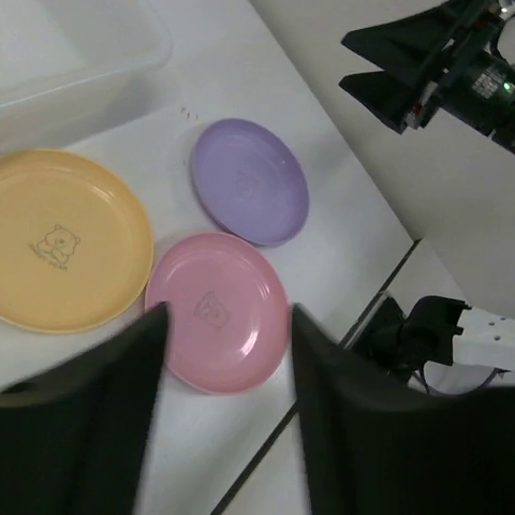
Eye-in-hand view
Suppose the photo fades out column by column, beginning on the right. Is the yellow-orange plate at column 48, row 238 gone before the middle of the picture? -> no
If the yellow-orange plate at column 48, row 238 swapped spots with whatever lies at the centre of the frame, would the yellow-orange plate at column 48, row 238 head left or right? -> right
